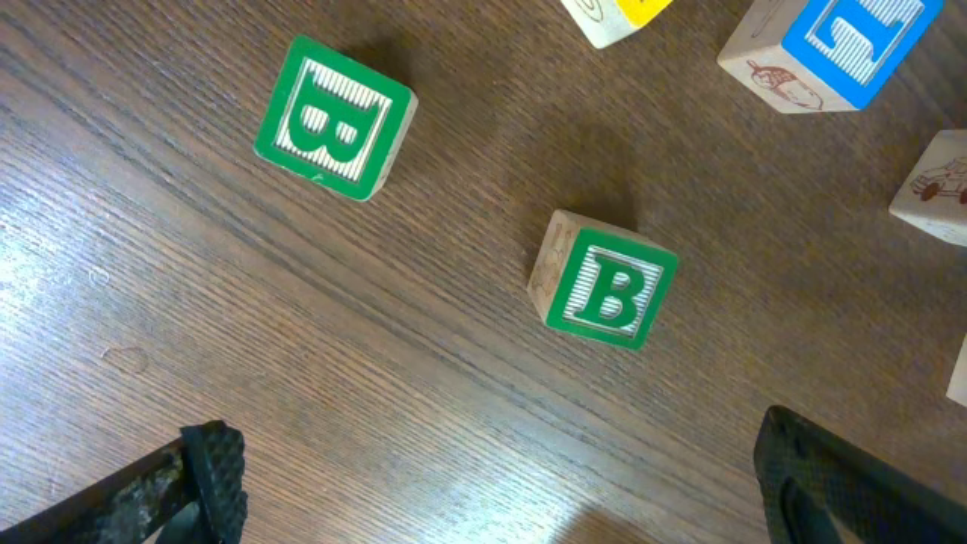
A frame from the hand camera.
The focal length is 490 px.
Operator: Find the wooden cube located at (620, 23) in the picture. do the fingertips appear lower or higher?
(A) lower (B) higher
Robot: A
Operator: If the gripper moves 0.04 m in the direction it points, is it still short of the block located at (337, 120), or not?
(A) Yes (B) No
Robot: A
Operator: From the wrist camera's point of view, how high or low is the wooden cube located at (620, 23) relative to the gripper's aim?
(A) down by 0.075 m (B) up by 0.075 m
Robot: B
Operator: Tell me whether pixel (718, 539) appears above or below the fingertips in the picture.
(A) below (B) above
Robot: A
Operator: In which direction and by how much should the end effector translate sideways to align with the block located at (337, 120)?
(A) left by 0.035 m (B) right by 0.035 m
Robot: A
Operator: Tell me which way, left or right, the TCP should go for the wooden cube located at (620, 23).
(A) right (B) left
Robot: A
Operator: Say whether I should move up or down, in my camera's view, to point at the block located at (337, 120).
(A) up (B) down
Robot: A
